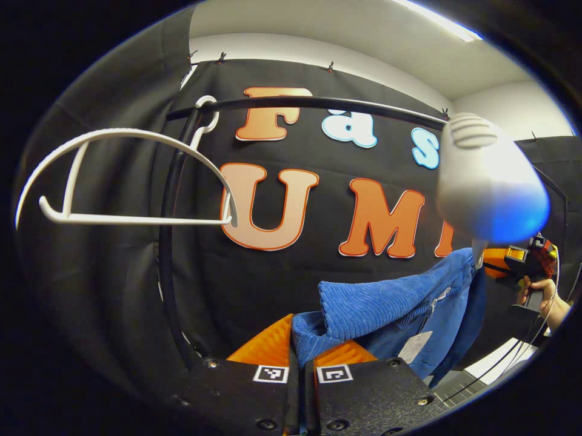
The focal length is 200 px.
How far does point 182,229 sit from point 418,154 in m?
1.002

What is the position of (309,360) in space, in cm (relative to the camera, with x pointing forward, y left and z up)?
(7.5, -0.8, -8.4)

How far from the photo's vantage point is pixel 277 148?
2.011 ft

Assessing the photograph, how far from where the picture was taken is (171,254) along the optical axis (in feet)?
0.675

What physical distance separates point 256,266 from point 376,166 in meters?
0.604

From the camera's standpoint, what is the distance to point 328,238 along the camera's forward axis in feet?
2.086

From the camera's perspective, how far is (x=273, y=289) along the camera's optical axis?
64.5 centimetres

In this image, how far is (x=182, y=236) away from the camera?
580mm

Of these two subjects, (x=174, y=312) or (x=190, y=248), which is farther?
(x=190, y=248)

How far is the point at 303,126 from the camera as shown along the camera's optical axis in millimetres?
624

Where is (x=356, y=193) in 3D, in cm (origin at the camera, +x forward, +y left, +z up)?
(63.1, -22.2, 9.6)

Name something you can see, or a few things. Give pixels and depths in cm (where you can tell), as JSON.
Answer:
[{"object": "pale tag", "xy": [414, 346]}, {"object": "black rail", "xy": [329, 105], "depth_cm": 18.2}, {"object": "blue garment", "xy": [396, 303]}, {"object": "hanger", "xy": [129, 176]}]

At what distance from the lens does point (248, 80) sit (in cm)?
60.1

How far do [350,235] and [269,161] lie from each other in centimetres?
39.4

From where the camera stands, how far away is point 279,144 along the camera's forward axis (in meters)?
0.614

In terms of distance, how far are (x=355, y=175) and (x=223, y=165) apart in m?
0.453

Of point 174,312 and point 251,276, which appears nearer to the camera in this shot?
point 174,312
